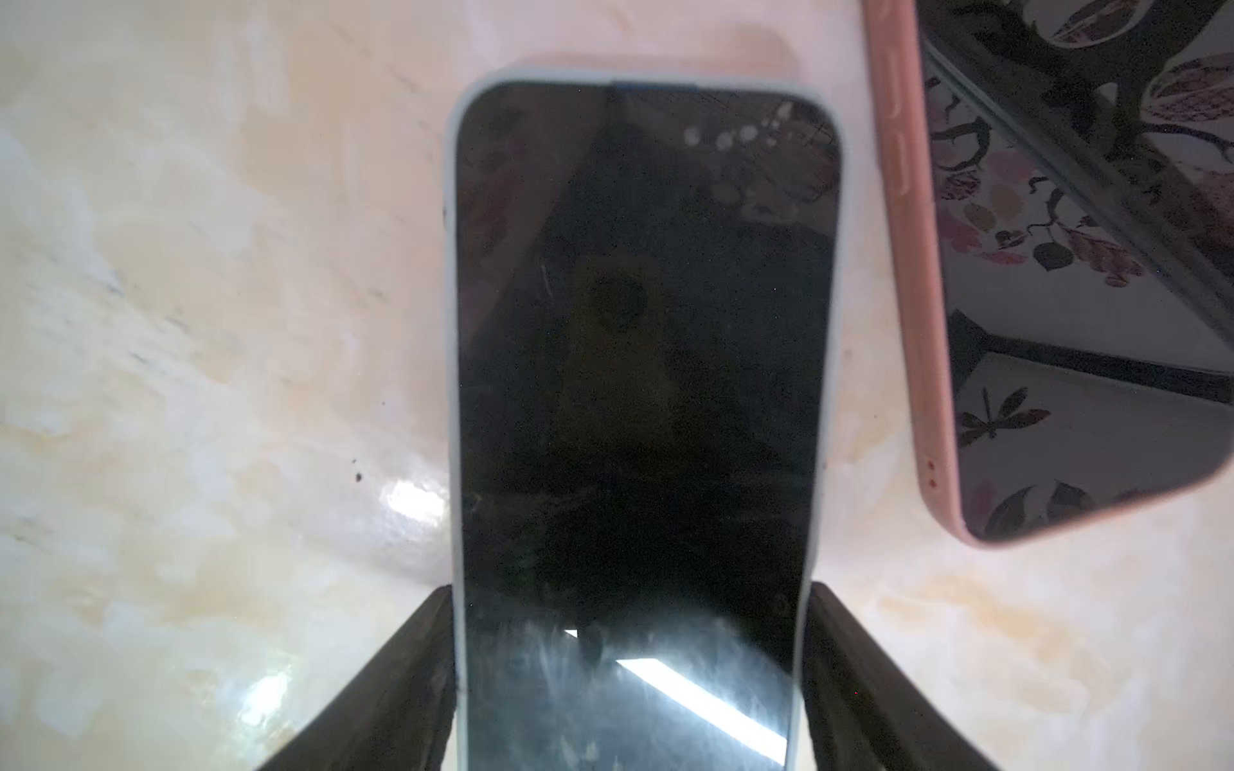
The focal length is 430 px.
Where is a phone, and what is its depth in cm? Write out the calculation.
Location: (593, 611)
Edges: (451, 418), (825, 421)
Size in the image = √((825 − 451)² + (421 − 418)²) = 374 px
Actual size ≈ 7.1 cm
Depth = focal length × actual size ÷ size in the image = 430 × 7.1 ÷ 374 = 8.2 cm
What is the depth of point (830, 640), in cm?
7.8
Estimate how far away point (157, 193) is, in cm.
8.3
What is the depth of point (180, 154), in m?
0.082
